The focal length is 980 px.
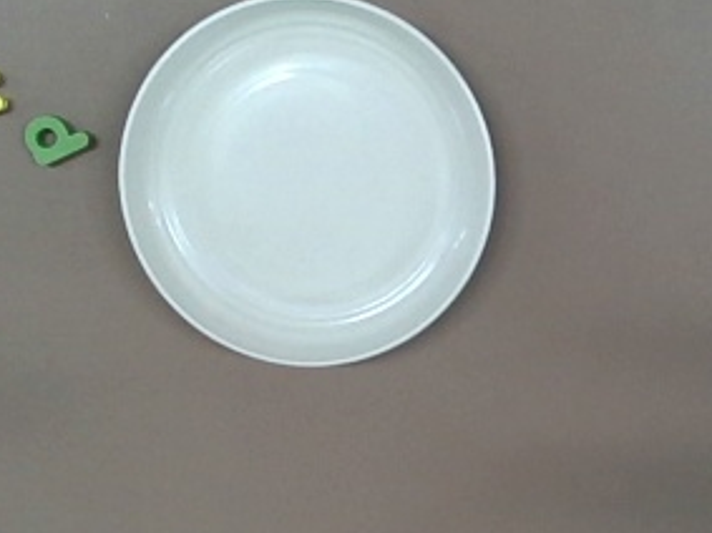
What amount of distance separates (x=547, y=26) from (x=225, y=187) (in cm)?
19.4

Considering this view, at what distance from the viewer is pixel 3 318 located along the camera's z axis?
0.570m

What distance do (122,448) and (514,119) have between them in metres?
0.297

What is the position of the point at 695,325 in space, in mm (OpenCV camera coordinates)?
(195, 34, 545)

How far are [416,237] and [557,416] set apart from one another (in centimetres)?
13.4

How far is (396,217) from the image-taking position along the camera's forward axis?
541mm

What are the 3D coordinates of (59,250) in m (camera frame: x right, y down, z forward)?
(-0.166, -0.009, 0.561)

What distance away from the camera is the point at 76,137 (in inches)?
21.35

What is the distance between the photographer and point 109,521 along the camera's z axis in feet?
1.931

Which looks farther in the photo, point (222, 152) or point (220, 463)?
point (220, 463)

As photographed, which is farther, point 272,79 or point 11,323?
point 11,323

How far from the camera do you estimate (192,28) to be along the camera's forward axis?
51.2cm

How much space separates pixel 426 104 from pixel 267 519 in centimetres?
26.1

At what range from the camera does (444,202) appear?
1.760 feet

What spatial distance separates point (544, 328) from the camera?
551 millimetres

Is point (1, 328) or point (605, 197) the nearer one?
point (605, 197)

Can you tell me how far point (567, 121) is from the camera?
529mm

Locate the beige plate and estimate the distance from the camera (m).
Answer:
[305, 177], 0.540 m
